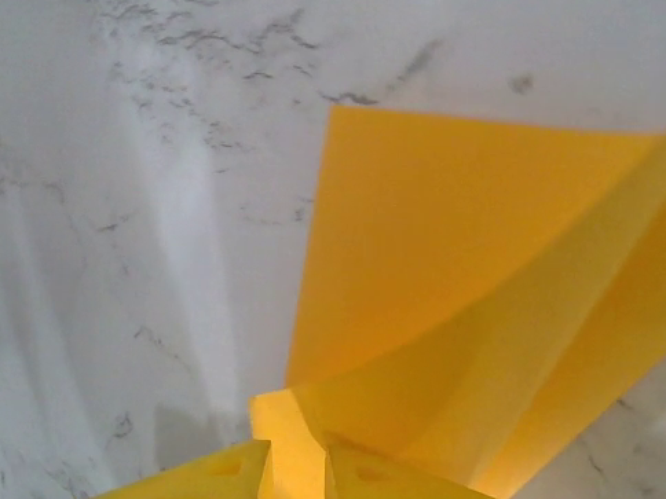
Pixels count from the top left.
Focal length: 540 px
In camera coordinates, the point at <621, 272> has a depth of 4 inches.
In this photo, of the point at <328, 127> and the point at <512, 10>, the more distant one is the point at <328, 127>.
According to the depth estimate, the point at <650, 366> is 4 inches from the camera.
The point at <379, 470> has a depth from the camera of 3 inches.
